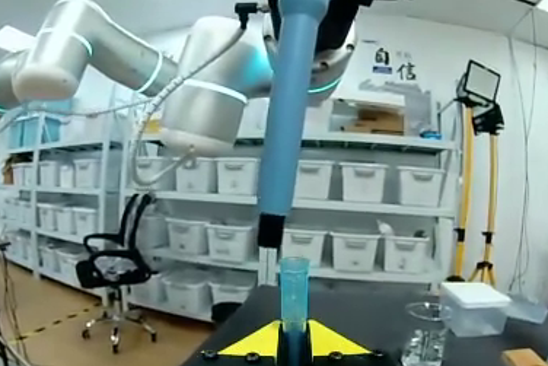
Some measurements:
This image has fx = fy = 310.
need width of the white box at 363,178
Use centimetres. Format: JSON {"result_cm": 25}
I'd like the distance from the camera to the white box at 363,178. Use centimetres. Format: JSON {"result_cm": 180}
